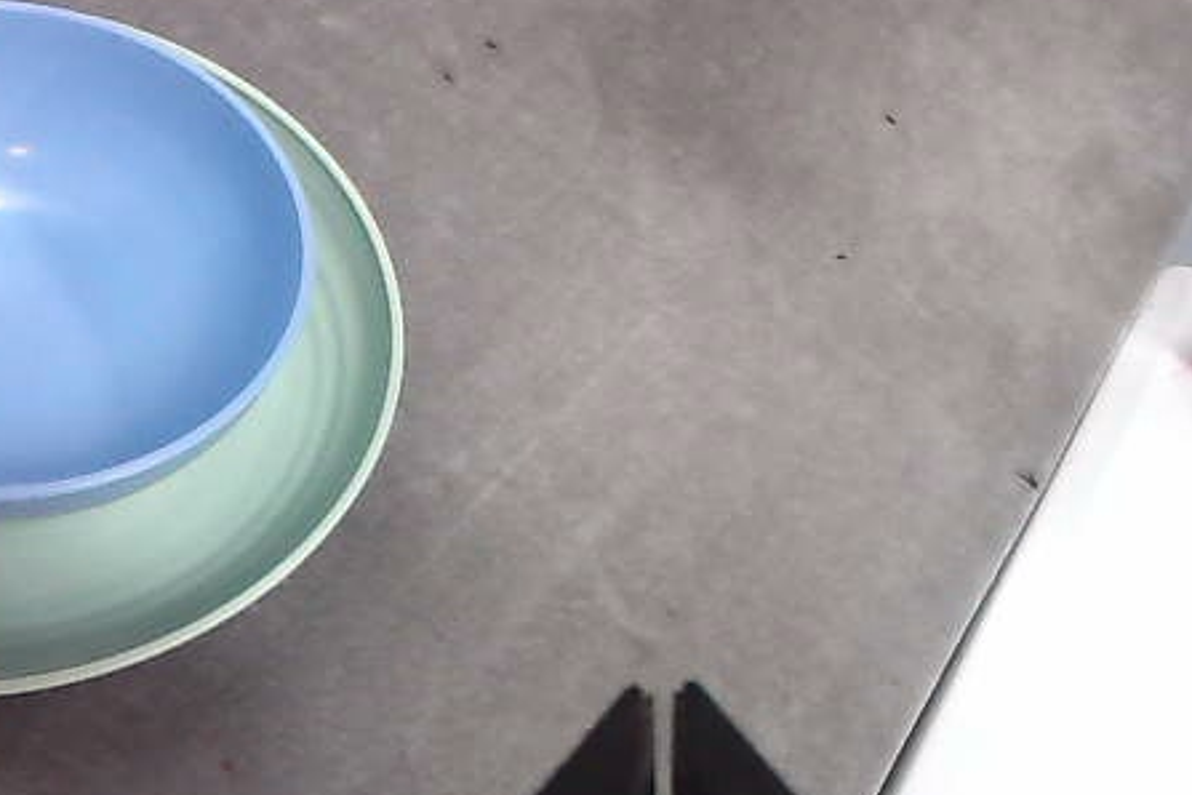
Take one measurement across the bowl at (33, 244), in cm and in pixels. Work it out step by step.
Actual size ≈ 11.8 cm
Opposite edges: (52, 9), (52, 508)
Apparent size = 508 - 9 = 499 px
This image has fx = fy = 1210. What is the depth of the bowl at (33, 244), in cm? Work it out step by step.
Depth = focal length · actual size / apparent size = 1210 · 11.8 / 499 = 28.6 cm
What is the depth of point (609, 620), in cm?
35.2
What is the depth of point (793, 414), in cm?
40.9
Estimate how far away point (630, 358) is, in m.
0.396
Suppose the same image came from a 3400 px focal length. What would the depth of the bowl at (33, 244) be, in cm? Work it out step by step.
Depth = focal length · actual size / apparent size = 3400 · 11.8 / 499 = 80.4 cm
